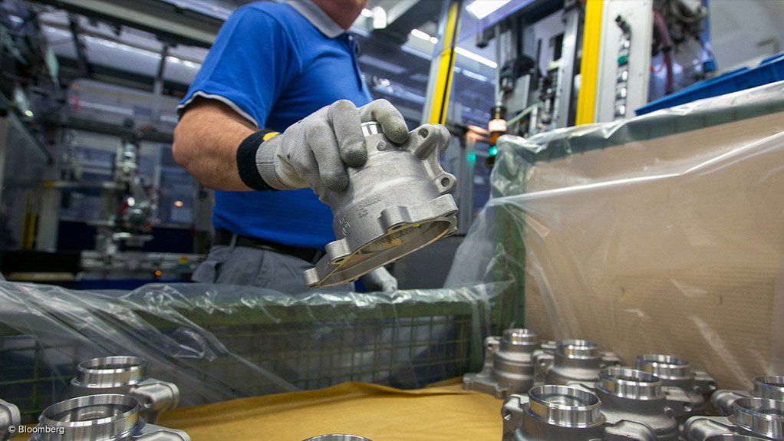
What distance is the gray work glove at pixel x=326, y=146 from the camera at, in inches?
25.9 inches.
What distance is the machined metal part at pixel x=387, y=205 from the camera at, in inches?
24.2 inches.
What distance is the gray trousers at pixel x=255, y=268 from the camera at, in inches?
44.5 inches.
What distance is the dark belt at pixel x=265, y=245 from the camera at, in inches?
45.2 inches.
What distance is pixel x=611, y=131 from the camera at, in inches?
40.3 inches.
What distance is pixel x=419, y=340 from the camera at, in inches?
42.2 inches.
